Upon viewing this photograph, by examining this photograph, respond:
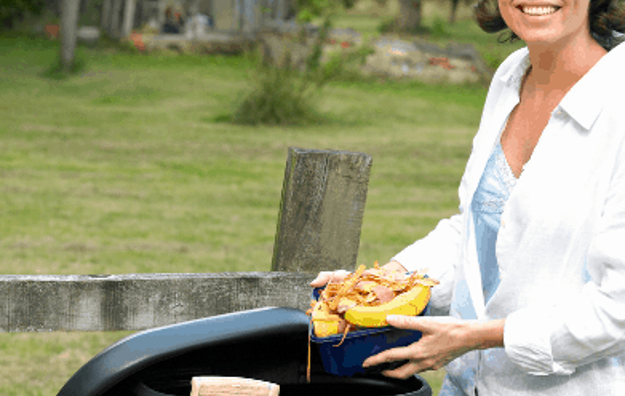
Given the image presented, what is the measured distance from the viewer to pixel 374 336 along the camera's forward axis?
5.57ft

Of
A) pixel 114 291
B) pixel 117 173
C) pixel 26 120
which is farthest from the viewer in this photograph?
pixel 26 120

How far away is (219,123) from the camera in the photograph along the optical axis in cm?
1436

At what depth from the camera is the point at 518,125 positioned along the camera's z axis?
6.18 ft

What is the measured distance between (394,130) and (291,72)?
5.21 ft

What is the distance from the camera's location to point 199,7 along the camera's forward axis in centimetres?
2776

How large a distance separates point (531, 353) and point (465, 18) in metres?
50.4

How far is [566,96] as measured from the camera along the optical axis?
1.69 metres

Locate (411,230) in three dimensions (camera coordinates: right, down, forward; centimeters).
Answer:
(76, 25, 824)

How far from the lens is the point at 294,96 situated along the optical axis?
46.7 ft

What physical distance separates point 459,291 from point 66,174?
8.86m

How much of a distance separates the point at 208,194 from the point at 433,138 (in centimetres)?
481

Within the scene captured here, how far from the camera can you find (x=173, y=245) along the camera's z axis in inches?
302

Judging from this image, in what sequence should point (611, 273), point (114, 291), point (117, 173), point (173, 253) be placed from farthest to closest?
point (117, 173) > point (173, 253) > point (114, 291) > point (611, 273)

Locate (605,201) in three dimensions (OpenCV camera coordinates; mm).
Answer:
(446, 6, 1627)

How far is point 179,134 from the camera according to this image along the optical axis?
43.3 ft

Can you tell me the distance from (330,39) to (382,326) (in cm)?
2055

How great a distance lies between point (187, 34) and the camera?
2684 centimetres

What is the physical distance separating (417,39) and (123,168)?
1314 cm

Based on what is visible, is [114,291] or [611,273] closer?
[611,273]

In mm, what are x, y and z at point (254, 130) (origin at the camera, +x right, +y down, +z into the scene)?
(-734, -868, 13768)

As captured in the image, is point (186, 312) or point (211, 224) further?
point (211, 224)

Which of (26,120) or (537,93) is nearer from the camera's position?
(537,93)
